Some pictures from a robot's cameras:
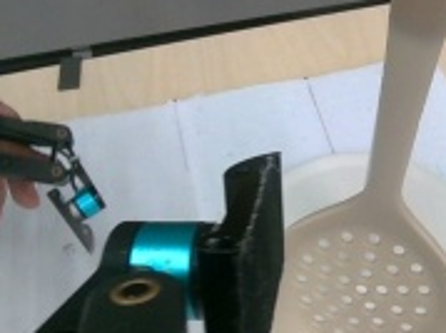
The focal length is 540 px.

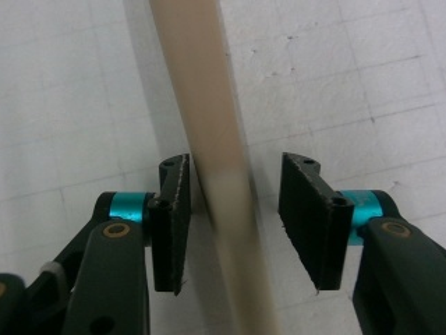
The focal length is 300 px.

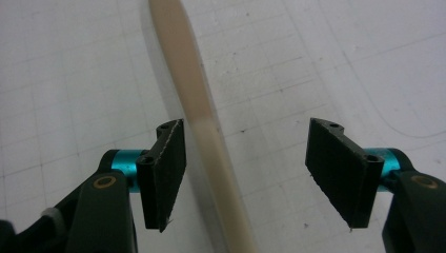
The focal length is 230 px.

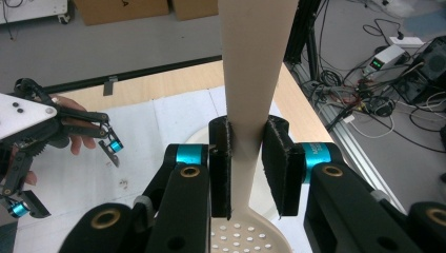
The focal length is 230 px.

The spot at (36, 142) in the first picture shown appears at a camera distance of 323 mm.
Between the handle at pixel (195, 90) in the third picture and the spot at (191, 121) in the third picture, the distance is 22 mm.
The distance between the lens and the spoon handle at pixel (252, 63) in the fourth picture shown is 71 mm.
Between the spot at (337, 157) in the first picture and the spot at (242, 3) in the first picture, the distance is 1178 mm.
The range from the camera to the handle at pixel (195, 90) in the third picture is 154 mm.
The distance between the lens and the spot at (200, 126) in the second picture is 89 mm.
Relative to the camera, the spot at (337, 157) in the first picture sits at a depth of 456 mm.
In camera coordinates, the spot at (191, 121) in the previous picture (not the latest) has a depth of 150 mm.
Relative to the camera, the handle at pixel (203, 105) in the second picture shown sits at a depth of 89 mm.
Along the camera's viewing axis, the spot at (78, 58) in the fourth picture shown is 1475 mm out.
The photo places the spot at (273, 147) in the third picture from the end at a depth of 111 mm.
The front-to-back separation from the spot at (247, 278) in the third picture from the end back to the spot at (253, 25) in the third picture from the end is 24 mm.
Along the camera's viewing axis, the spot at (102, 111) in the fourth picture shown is 493 mm out.
